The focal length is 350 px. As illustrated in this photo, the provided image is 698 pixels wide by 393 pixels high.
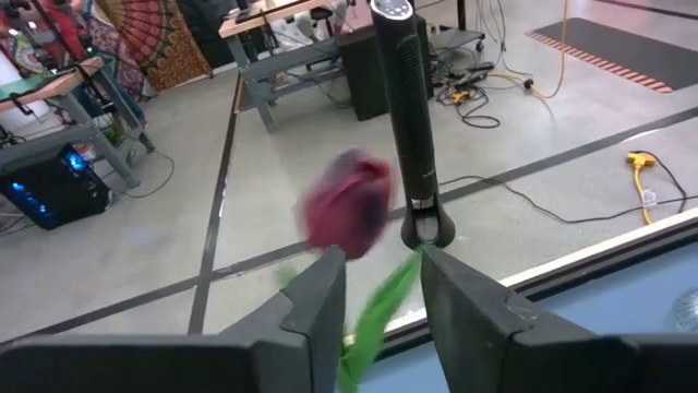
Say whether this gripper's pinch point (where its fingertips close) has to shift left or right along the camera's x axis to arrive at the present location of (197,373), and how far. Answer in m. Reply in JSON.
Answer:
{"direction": "left", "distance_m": 0.026}

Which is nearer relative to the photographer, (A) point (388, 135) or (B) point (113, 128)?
(A) point (388, 135)

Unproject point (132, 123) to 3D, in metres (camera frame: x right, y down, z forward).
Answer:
(-1.887, -0.651, 3.008)

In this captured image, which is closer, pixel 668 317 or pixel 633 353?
pixel 633 353

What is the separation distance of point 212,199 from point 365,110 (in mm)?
1233

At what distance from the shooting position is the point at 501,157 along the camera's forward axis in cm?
193.4

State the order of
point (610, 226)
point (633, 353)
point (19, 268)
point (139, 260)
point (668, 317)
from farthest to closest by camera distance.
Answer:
1. point (19, 268)
2. point (139, 260)
3. point (610, 226)
4. point (668, 317)
5. point (633, 353)

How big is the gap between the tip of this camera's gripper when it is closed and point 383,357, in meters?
0.323

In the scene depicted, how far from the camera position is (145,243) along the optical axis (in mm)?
2114

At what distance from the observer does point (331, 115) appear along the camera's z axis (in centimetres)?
280.4

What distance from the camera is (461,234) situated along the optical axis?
160.1 cm

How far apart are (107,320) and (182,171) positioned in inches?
50.16

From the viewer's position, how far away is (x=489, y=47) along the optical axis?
301.0cm

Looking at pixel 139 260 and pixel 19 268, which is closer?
pixel 139 260

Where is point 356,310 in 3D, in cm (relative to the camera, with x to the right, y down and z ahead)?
(1.6, 44.6, 142.3)

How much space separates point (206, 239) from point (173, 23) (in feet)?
10.767

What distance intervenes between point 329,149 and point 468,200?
1.047 m

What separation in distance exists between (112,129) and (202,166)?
82.2cm

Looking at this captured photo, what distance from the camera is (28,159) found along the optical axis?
7.471 feet

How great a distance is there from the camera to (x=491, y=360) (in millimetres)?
64

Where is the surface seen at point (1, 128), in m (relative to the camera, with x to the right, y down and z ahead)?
(-2.505, -0.510, 2.503)

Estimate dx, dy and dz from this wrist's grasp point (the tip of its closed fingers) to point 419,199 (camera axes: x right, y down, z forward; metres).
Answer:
(0.272, -0.021, 1.379)

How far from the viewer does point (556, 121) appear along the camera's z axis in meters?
2.044

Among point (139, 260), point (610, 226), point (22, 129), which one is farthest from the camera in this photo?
point (22, 129)

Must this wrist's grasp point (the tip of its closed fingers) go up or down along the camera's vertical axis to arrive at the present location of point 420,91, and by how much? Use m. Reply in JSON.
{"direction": "up", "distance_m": 0.382}

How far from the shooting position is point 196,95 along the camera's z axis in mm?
4016

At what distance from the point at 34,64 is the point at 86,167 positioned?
883 millimetres
